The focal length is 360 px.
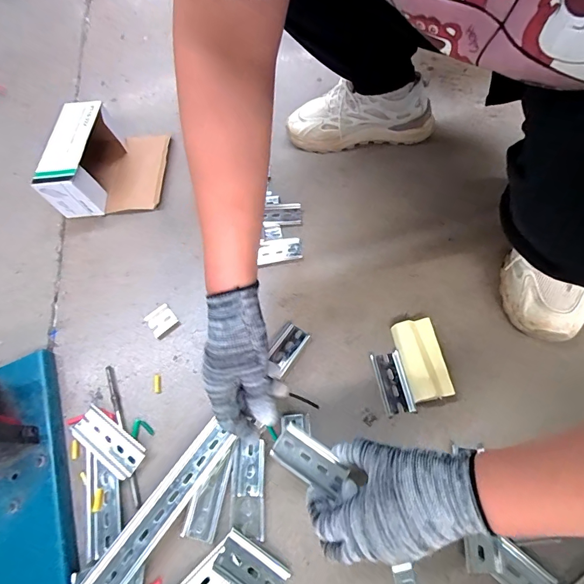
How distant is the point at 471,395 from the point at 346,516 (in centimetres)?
21.8

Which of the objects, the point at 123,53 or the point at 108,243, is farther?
the point at 123,53

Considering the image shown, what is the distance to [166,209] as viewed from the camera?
581 mm

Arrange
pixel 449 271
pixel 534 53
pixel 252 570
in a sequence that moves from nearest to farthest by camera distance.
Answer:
pixel 534 53 → pixel 252 570 → pixel 449 271

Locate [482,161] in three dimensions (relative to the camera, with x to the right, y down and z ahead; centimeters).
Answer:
(33.0, -22.8, 59.1)

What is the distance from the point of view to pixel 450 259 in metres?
0.503

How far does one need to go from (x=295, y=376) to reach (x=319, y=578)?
19.1 cm

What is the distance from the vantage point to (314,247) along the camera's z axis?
543 millimetres

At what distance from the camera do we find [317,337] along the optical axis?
47.4 centimetres

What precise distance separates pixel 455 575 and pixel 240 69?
1.642 feet

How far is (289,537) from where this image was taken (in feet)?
1.298

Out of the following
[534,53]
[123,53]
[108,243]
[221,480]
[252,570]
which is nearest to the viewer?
[534,53]

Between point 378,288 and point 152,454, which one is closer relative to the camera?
point 152,454

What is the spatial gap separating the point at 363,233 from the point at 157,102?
0.514 m

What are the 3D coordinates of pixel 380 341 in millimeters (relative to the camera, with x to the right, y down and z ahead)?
(115, 61, 470)

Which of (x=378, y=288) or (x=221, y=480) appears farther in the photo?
(x=378, y=288)

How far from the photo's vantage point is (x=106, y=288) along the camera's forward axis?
53.6cm

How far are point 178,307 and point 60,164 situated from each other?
0.913ft

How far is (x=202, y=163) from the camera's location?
299 millimetres

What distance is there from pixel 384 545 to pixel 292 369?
20.3 cm

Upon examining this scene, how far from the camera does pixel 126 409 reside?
45.8 centimetres

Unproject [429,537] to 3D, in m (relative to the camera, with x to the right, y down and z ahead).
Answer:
(0.107, 0.186, 0.295)

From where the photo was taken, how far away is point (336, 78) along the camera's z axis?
0.706 m
